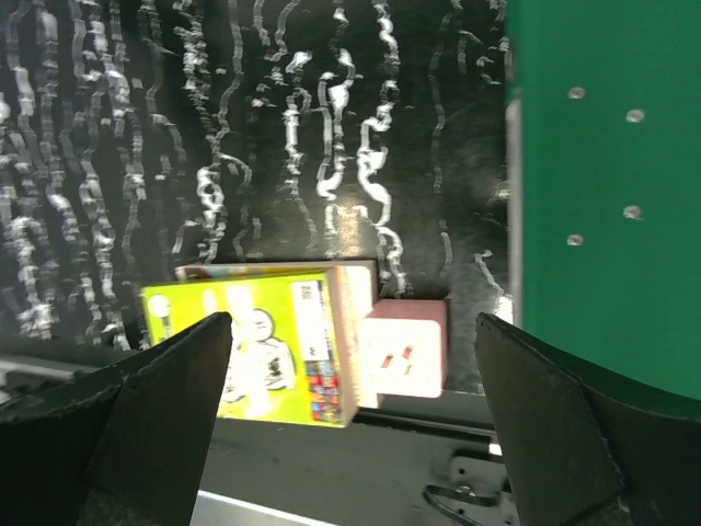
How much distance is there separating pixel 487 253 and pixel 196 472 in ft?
0.910

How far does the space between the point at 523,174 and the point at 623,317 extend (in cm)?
10.4

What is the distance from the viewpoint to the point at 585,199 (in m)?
0.246

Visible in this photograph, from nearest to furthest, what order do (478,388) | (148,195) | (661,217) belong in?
(661,217) < (478,388) < (148,195)

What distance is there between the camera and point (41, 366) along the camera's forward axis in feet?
1.855

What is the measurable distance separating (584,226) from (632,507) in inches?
8.37

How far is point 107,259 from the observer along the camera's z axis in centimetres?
48.8

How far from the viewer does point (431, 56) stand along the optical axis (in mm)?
329

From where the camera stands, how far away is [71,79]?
1.503 feet

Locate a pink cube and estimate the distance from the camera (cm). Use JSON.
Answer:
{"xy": [405, 346], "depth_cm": 31.4}

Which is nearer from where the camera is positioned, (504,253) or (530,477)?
(530,477)

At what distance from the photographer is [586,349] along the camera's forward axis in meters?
0.261

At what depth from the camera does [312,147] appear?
37.6 cm

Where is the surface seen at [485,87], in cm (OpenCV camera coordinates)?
(9.8, -13.5, 32.0)

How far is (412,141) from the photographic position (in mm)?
346

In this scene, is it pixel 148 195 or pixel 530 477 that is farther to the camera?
pixel 148 195

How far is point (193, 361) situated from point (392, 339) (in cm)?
21.5

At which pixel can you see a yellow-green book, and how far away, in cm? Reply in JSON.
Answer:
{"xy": [263, 346], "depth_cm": 37.4}

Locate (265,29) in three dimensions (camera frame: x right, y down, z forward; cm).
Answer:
(-7.8, -20.8, 37.1)
